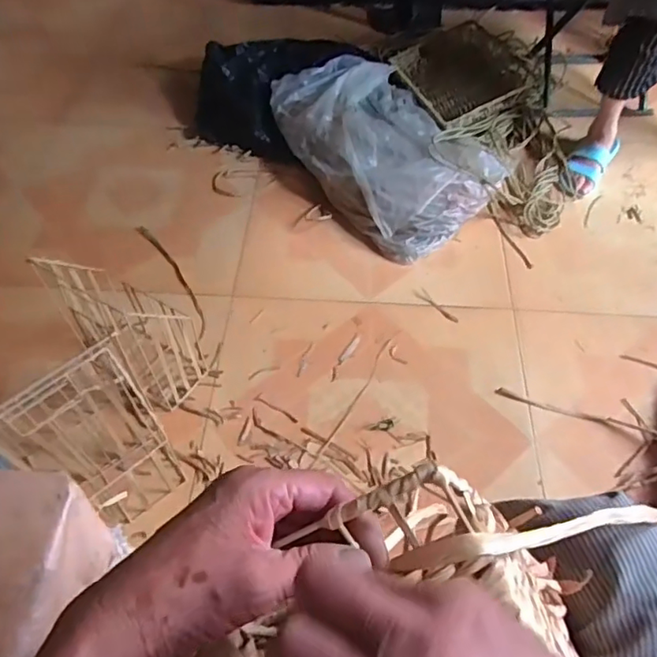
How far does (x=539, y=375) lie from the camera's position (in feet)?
3.53

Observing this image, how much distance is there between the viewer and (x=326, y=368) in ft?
3.54

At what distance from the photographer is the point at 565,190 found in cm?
136.1

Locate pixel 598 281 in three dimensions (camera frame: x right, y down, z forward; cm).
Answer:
(57.5, -9.9, 119.6)

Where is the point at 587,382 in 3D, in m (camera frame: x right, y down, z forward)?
(0.489, 0.102, 1.059)

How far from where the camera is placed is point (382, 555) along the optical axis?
0.29 meters

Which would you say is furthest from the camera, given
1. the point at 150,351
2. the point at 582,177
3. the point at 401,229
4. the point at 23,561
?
the point at 582,177

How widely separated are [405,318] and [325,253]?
0.24 meters

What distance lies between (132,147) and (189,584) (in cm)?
142.6

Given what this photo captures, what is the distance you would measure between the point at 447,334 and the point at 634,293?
41.9 cm

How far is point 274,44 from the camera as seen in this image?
5.394 feet

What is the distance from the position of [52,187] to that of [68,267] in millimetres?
556

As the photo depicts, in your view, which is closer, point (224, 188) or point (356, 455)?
point (356, 455)

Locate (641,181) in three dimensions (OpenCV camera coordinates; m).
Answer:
(0.787, -0.370, 1.414)

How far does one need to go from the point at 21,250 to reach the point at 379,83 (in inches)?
38.35

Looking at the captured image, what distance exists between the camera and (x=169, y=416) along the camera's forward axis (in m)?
1.01

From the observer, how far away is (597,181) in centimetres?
137.2

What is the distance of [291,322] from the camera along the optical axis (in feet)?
3.71

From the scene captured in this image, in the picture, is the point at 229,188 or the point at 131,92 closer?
the point at 229,188

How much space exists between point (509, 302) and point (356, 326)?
32.9 centimetres

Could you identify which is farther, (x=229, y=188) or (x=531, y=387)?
(x=229, y=188)

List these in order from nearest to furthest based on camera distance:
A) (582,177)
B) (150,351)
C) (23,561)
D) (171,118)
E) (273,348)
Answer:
1. (23,561)
2. (150,351)
3. (273,348)
4. (582,177)
5. (171,118)

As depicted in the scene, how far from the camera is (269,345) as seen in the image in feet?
3.63
